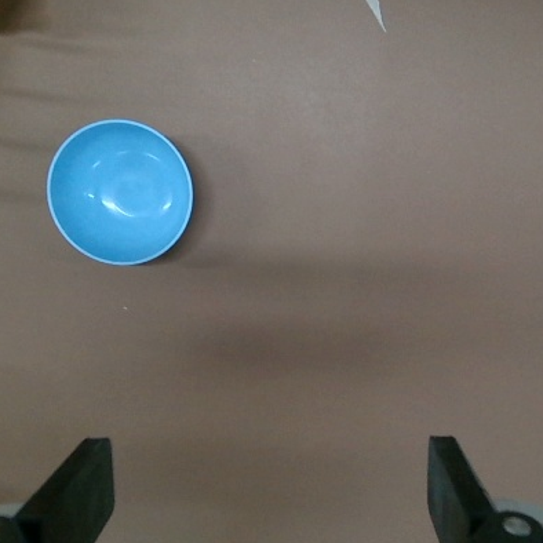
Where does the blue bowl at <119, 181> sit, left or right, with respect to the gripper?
left
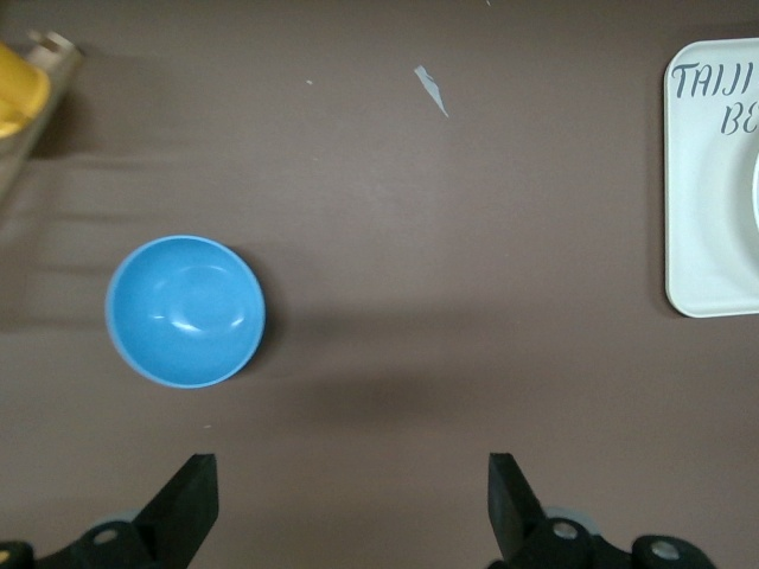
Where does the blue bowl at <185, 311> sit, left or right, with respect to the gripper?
left
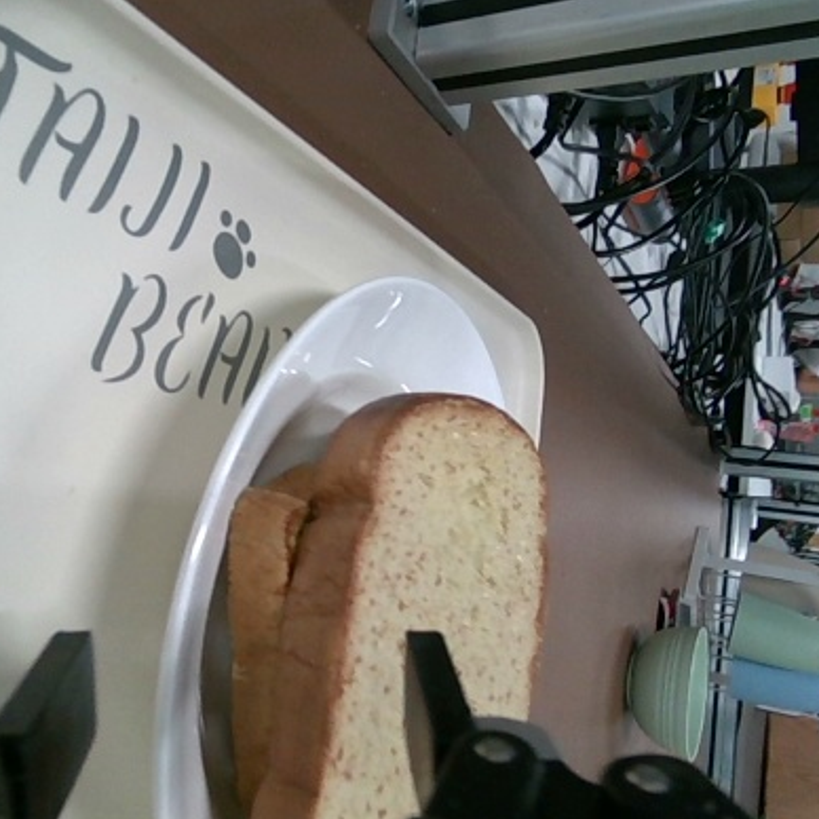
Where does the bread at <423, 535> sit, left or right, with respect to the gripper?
right
